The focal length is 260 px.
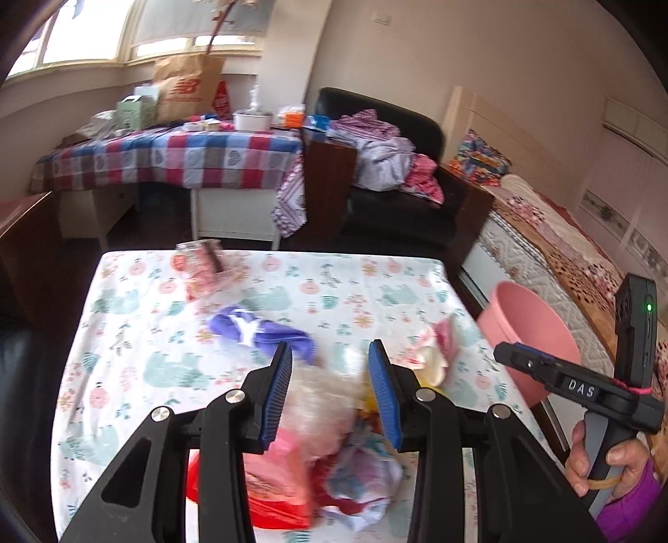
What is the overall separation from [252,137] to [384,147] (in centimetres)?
62.7

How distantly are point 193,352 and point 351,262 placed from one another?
0.782 ft

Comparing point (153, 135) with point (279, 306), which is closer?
point (279, 306)

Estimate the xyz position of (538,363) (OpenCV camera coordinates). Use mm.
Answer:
(159, 61, 144)

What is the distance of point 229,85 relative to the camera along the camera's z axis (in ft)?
3.594

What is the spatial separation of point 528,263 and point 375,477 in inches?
44.16

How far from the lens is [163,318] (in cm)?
22.6

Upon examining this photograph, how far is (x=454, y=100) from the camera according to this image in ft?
4.041

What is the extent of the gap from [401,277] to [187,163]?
32.46 inches

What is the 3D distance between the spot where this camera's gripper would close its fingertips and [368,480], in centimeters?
11.3

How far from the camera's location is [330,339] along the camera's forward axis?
266 mm

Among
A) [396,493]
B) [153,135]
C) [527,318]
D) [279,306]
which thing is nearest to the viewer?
[396,493]

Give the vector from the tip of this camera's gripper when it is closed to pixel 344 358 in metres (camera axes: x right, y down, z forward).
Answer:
(0.012, 0.040, 0.121)

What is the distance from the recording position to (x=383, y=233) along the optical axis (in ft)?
3.338

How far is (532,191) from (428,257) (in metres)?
0.875

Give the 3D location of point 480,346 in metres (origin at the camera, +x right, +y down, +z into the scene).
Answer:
(0.198, 0.084, 0.296)

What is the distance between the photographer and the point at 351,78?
1167 millimetres

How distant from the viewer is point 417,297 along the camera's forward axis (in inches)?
13.98

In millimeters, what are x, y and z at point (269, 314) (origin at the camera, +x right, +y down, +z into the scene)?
(-67, 33, 270)

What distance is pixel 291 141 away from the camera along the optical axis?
31.30 inches

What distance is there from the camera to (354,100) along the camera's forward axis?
1.138 metres

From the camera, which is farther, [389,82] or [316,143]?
[389,82]

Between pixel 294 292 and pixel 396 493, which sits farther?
pixel 294 292

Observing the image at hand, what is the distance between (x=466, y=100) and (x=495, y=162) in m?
0.461

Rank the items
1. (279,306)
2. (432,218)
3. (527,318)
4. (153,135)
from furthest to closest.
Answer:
(432,218)
(153,135)
(527,318)
(279,306)

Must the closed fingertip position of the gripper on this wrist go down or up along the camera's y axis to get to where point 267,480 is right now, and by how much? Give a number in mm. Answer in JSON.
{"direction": "down", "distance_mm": 89}

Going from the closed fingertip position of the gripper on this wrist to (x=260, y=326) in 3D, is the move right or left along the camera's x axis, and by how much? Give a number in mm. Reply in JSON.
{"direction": "left", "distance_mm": 64}
